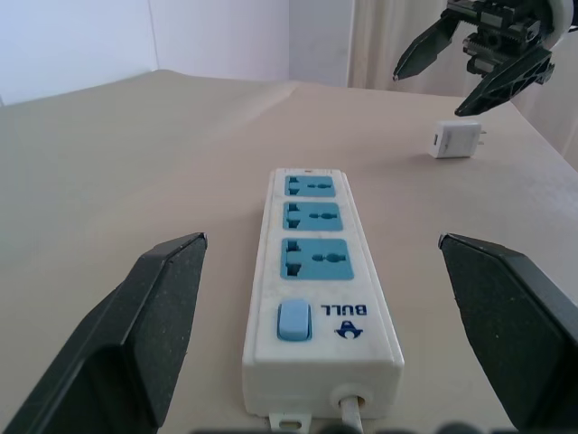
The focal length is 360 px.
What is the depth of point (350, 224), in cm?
19.0
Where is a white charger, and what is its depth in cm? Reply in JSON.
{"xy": [456, 139], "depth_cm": 36.7}
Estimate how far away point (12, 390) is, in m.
0.145
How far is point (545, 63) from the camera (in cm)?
25.3
